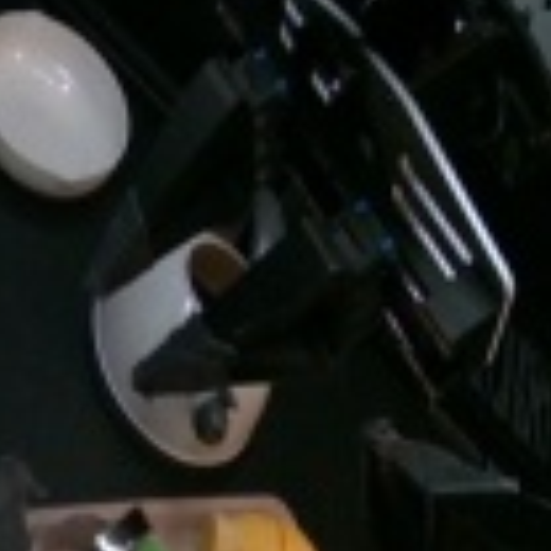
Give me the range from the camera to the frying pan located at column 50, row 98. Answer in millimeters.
586 millimeters.
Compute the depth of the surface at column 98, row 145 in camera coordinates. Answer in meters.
0.581 meters.
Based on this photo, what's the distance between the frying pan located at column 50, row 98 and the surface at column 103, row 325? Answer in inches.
6.1 inches.
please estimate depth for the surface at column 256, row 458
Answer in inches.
21.9 inches.
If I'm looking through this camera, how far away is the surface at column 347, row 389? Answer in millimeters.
651 millimeters.
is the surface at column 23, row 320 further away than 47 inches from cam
Nope.
